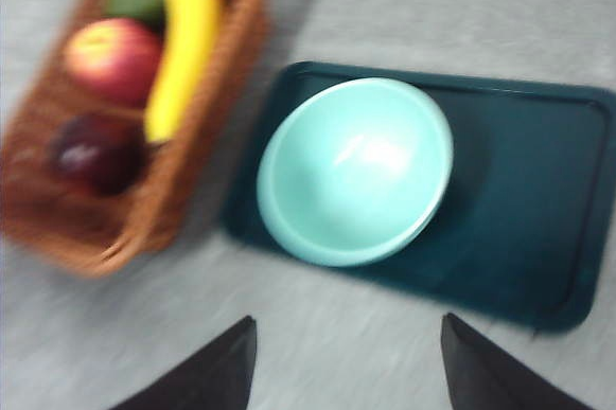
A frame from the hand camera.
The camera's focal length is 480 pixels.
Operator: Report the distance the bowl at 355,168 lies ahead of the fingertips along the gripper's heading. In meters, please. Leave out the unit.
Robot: 0.236
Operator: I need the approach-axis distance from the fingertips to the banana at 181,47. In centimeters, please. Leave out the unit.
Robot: 30.0
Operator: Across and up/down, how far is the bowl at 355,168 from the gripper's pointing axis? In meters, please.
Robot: 0.006 right; 0.023 down
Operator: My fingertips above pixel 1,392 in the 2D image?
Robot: Yes.
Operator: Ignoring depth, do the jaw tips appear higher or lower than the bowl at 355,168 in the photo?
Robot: Lower.
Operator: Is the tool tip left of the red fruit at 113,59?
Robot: No.
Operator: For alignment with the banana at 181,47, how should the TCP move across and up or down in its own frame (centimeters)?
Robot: 13.1 left; 5.9 up
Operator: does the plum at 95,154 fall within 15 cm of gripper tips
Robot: No.
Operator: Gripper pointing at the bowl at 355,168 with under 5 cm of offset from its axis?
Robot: Yes.
